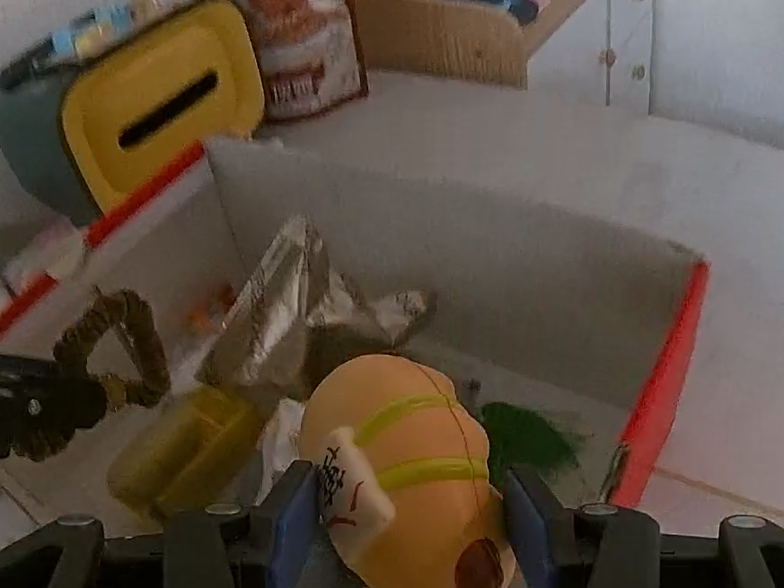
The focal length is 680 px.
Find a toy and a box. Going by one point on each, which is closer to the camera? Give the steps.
Toy: at (409, 502), depth ≈ 13.0 cm
Box: at (575, 315), depth ≈ 29.8 cm
Comparison: 13.0 < 29.8
Closer: toy
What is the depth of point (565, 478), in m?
0.30
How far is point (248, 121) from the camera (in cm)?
52.5
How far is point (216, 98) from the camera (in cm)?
49.1
